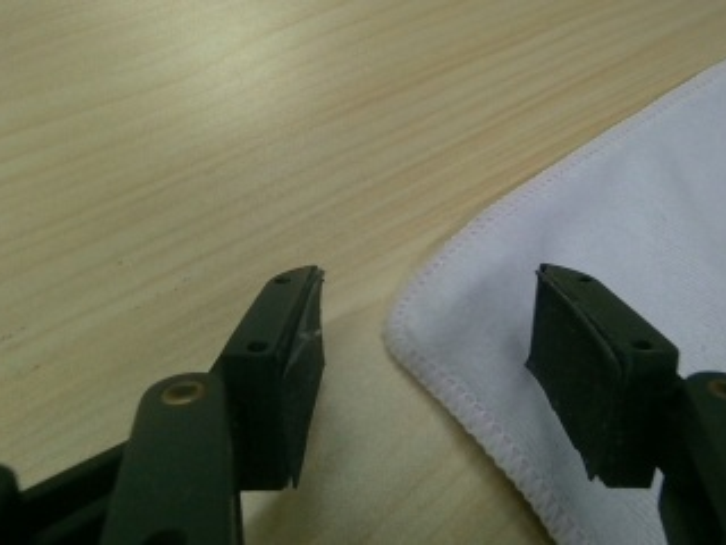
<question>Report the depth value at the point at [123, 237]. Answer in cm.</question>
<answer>~13.6 cm</answer>
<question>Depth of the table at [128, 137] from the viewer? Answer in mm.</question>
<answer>~153 mm</answer>
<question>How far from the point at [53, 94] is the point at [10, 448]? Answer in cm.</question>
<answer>~11.0 cm</answer>
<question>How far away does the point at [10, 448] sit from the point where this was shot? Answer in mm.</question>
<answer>~109 mm</answer>
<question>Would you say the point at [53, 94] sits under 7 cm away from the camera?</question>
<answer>no</answer>
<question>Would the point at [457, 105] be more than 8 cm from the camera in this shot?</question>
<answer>yes</answer>
